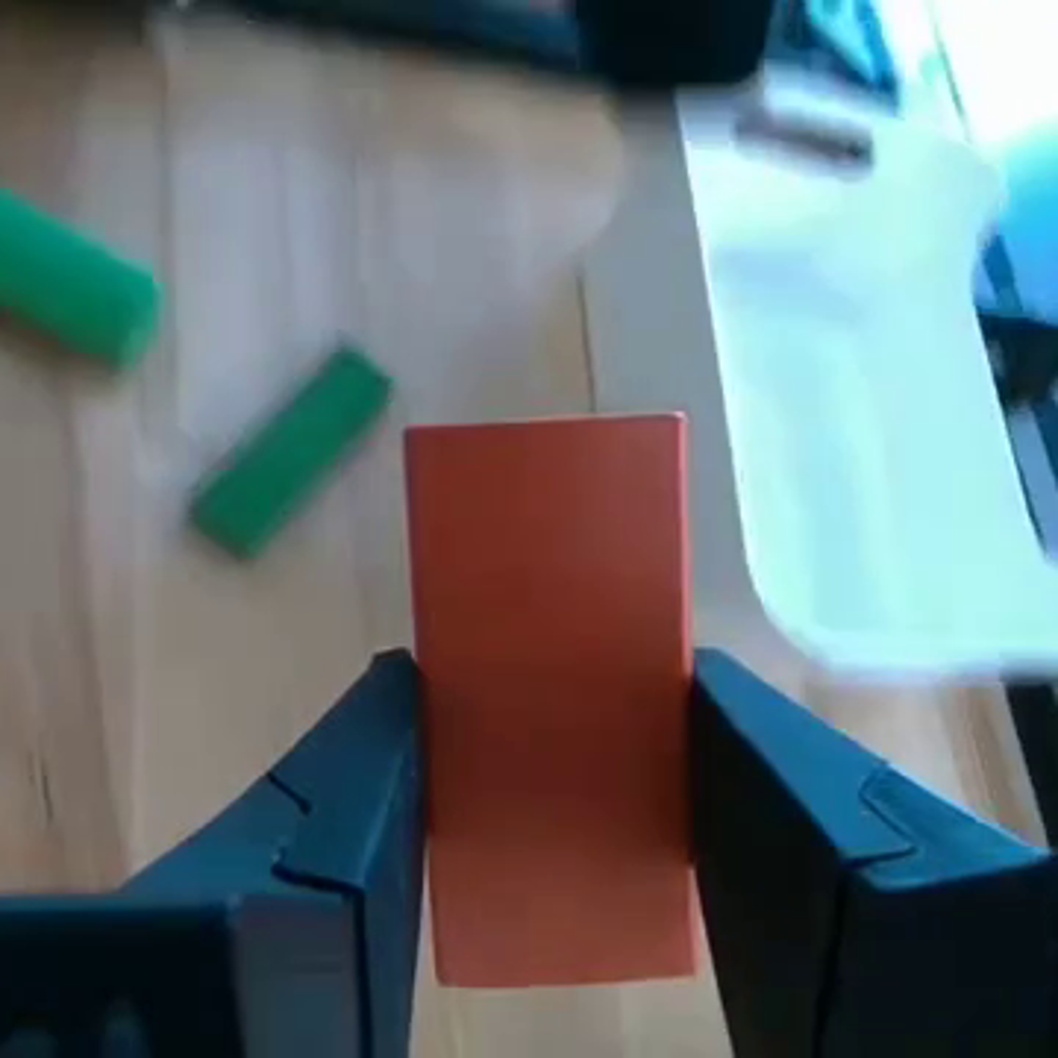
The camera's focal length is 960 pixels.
Does the width of the green block at pixel x=280, y=459 exceed 3.4 cm?
Answer: nope
Let me know the depth of the green block at pixel x=280, y=459. No need to be exact.
Answer: Roughly 29 cm from the viewpoint.
What's the range from the camera to the red-orange bar at pixel x=548, y=533? No need to be exact.
Answer: The depth is 10 cm.
In the real world, how long is the green block at pixel x=280, y=459? No need to be exact.
Answer: My estimate is 8 cm.
Please estimate how far the red-orange bar at pixel x=548, y=533 lies from the green block at pixel x=280, y=459. No need to be exact.
Answer: It's about 20 cm.
